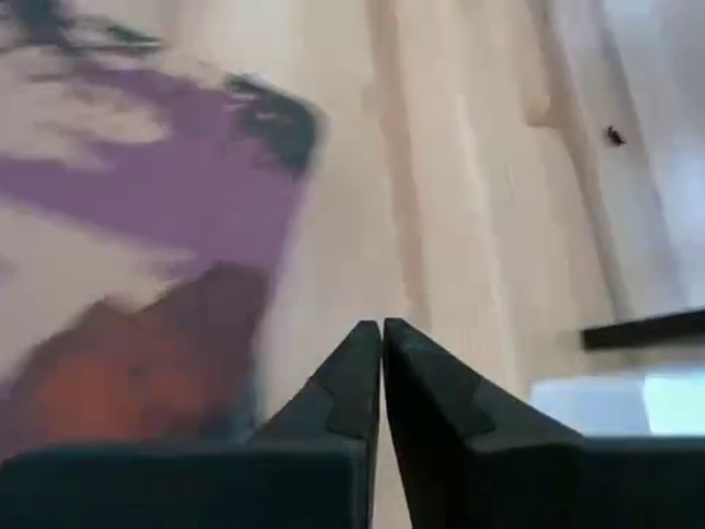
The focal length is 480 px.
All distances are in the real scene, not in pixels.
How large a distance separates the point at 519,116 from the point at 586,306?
0.365 feet

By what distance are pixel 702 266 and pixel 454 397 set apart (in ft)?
0.98

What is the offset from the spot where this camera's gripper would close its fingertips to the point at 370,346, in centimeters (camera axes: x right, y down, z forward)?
(-0.4, -0.3, -1.9)

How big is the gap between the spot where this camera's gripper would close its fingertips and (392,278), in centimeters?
10.9

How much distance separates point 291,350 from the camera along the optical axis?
7.59 inches

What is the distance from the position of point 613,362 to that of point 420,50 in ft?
0.63

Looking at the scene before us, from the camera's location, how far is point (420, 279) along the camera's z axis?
0.729 ft

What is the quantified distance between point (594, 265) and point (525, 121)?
89 mm

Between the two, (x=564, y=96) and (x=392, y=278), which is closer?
(x=392, y=278)

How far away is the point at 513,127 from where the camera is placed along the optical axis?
0.883 ft

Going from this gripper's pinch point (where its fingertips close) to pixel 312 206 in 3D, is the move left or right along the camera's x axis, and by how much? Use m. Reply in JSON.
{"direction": "left", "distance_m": 0.026}

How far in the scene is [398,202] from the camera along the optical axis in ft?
0.75

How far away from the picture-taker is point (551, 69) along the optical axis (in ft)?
0.96

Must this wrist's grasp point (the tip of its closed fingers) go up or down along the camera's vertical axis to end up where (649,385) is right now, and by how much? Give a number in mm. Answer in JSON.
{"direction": "down", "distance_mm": 26}

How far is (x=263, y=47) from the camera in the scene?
0.742ft

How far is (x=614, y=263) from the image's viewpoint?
26.8 centimetres

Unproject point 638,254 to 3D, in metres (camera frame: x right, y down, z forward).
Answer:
(0.163, -0.005, 0.276)

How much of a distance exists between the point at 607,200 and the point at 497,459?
270mm

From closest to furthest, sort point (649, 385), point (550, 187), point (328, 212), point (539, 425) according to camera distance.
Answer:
point (539, 425) → point (649, 385) → point (328, 212) → point (550, 187)

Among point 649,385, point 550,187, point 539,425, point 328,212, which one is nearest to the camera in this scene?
point 539,425

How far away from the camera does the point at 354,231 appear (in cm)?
21.7

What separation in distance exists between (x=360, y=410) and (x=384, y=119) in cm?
19.8

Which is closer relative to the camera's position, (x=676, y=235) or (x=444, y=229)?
(x=444, y=229)

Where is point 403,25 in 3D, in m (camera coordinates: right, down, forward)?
(0.028, -0.130, 0.260)

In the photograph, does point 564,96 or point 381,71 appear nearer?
point 381,71

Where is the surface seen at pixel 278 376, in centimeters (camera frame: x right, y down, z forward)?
(-2.9, 4.4, 18.8)

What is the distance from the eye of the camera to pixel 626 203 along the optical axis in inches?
11.20
